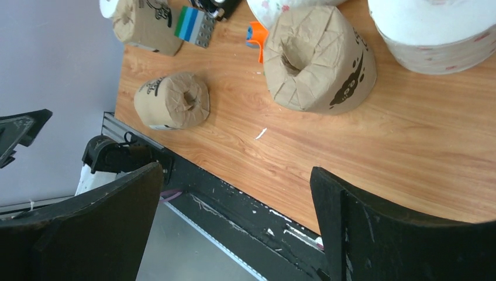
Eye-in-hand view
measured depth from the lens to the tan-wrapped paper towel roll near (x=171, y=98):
17 inches
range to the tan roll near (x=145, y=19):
19 inches
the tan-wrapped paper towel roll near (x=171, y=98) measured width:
4 inches
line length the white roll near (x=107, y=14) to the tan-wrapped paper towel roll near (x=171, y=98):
12 inches
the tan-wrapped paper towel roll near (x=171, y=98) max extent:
6 inches
